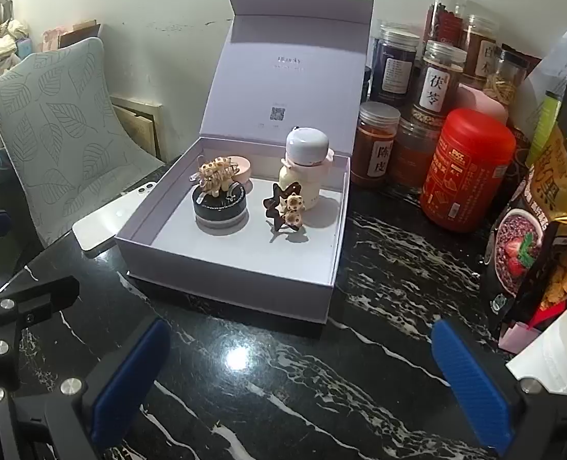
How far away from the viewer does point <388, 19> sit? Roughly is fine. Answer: 43 centimetres.
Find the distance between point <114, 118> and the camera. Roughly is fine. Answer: 91 centimetres.
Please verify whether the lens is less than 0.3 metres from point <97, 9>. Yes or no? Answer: No.
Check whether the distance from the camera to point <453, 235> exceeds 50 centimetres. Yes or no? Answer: No.
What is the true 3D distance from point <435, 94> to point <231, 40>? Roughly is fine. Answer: 32 centimetres.
